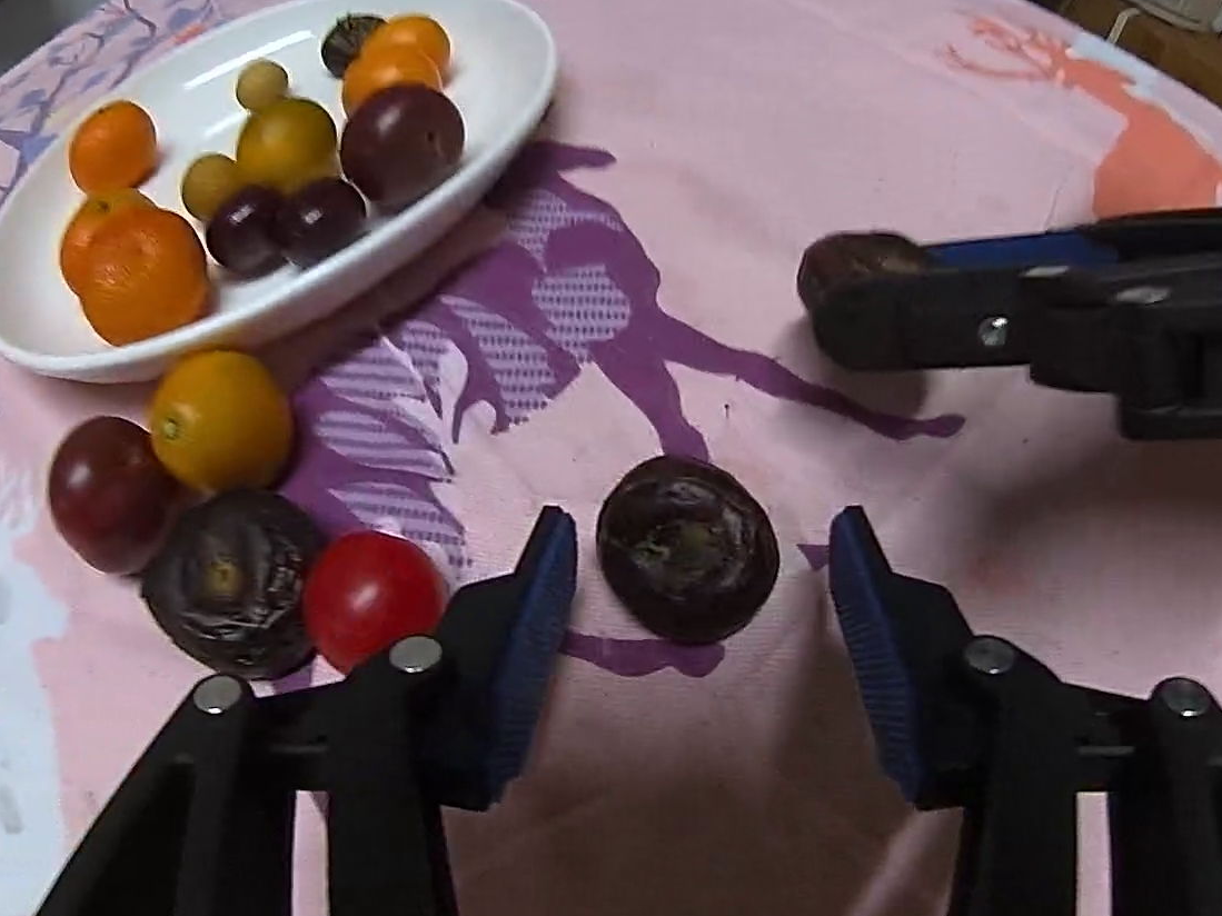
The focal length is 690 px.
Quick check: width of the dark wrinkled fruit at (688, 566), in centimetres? around 3.8 centimetres
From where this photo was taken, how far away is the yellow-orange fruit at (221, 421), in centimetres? around 12.8 centimetres
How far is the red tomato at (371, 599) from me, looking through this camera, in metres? around 0.112 metres
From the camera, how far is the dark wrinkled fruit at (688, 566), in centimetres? around 12.5 centimetres
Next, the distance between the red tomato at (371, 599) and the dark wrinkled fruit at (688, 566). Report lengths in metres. around 0.061 metres
